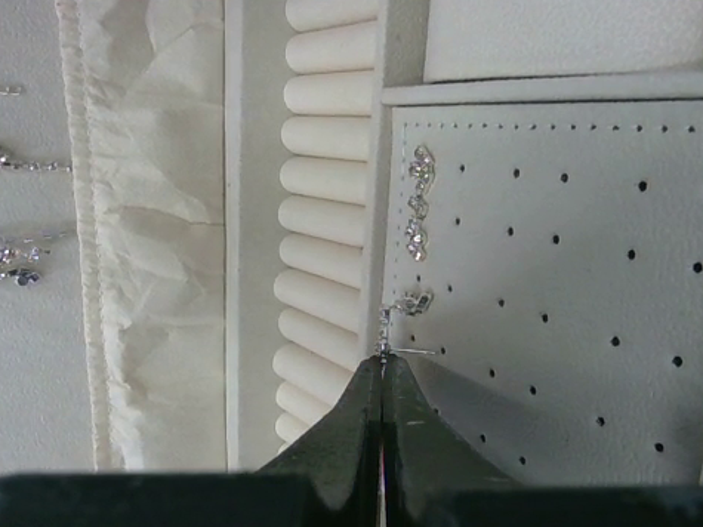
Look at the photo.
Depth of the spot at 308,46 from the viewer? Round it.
Around 19 centimetres.
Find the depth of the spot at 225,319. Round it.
Its depth is about 22 centimetres.
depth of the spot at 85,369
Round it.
Around 22 centimetres.
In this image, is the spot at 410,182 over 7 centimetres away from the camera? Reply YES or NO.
YES
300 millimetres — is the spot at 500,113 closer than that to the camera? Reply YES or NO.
YES
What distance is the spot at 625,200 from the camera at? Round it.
It's 10 centimetres away.
